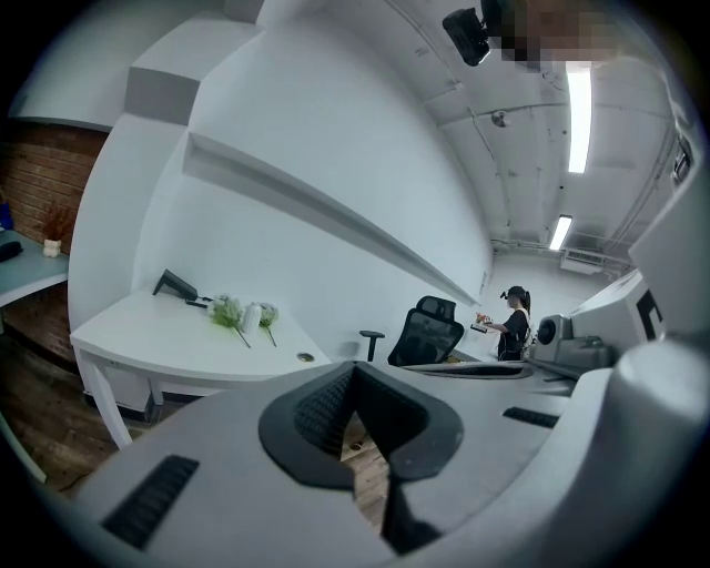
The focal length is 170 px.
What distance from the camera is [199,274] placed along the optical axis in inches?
26.37

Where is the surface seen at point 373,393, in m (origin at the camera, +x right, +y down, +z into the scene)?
(0.011, 0.065, 0.086)

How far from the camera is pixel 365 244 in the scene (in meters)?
1.291

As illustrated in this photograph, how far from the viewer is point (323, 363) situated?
55.7 centimetres

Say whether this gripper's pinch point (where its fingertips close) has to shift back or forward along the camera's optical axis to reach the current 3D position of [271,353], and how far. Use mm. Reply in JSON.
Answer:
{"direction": "forward", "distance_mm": 388}

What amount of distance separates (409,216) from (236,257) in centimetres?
127.7

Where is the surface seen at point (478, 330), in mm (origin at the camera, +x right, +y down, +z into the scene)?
(1237, 493, 1417)

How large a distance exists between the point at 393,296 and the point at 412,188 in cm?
100.8

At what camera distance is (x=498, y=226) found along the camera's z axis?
116.41 inches

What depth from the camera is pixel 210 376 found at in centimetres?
29.9

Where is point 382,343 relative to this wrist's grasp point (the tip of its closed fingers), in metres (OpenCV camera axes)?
(0.267, 0.580, 1.509)

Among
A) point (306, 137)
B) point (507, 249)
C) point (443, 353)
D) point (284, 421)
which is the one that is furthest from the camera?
point (507, 249)

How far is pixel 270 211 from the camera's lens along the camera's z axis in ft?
2.759

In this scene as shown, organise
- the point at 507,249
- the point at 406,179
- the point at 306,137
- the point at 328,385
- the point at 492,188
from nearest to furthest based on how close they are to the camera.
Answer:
the point at 328,385, the point at 306,137, the point at 406,179, the point at 492,188, the point at 507,249

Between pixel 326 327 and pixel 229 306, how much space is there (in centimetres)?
75.1

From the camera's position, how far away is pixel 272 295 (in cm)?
92.7

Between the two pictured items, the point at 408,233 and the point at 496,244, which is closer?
the point at 408,233

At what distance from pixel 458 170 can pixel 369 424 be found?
283.9cm

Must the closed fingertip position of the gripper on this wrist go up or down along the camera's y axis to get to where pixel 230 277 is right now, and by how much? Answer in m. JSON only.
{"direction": "up", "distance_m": 0.069}

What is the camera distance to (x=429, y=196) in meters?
1.472

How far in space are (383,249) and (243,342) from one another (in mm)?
1216

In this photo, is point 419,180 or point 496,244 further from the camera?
point 496,244

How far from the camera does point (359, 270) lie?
4.256 feet

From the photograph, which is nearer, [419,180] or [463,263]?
[419,180]

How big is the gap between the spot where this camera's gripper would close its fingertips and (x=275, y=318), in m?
0.715

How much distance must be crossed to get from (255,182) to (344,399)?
105.3 cm

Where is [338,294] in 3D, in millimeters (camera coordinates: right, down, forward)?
(-117, 100, 1213)
